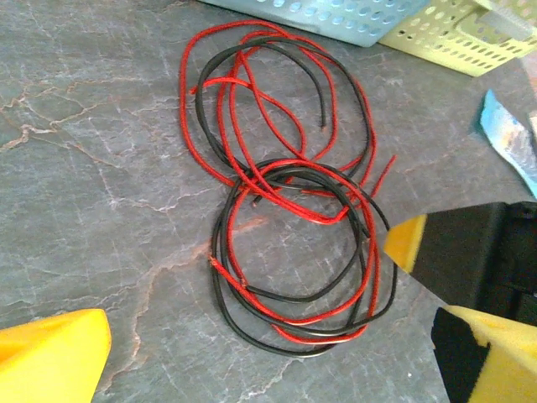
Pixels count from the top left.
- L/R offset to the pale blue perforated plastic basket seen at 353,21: 7.1 cm to the right.
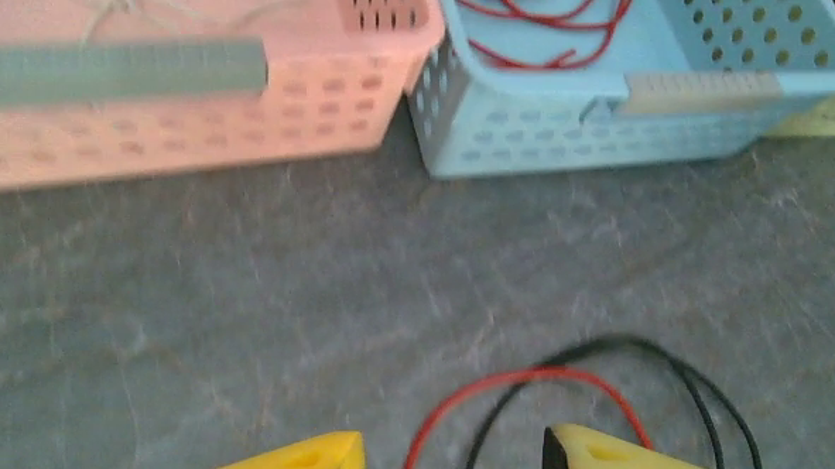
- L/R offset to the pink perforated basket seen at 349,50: 3.4 cm to the left.
